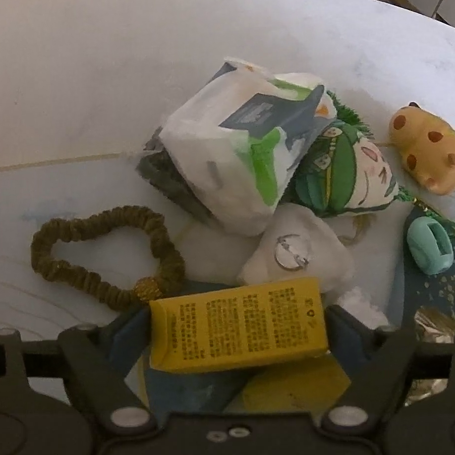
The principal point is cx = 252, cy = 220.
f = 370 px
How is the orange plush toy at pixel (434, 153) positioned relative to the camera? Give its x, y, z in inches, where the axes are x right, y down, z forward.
(5.2, -1.9, 8.8)
